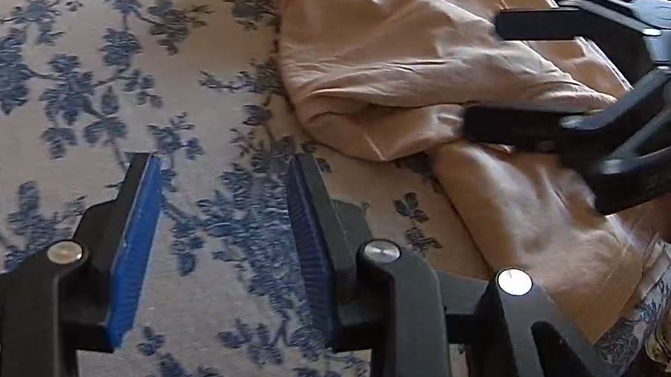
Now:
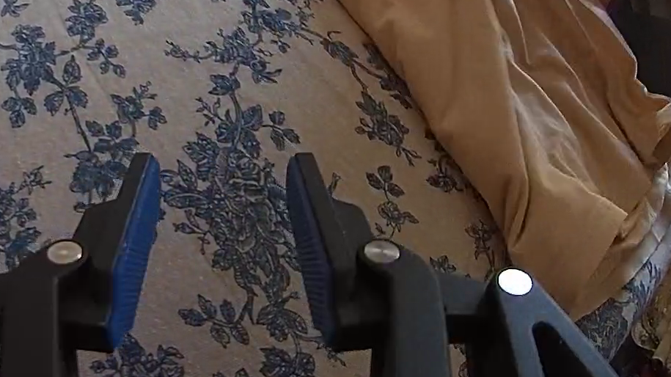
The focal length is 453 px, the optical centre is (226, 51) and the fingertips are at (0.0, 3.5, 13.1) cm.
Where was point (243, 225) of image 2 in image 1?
[278, 253]
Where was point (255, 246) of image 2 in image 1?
[289, 273]
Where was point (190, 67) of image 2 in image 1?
[224, 97]
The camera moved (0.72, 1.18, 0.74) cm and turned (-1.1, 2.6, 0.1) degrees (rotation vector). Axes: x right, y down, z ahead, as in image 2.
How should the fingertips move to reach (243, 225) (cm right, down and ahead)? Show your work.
Match in image 1: (278, 253)
Lens distortion: too large to triangulate
Depth ~ 17.4 cm
Right of the camera ~ 0.7 cm
Down from the camera ~ 7.1 cm
From the fingertips = (right, down, depth) - fingertips = (0.7, 7.1, 17.4) - (0.0, 3.5, 13.1) = (0.7, 3.6, 4.3) cm
Between the fingers? no
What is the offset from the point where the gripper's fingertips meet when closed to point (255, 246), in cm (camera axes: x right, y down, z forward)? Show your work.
Match in image 1: (289, 273)
Lens distortion: too large to triangulate
Depth ~ 16.8 cm
Right of the camera ~ 1.1 cm
Down from the camera ~ 7.8 cm
From the fingertips = (right, down, depth) - fingertips = (1.1, 7.8, 16.8) - (0.0, 3.5, 13.1) = (1.1, 4.3, 3.7) cm
Between the fingers? no
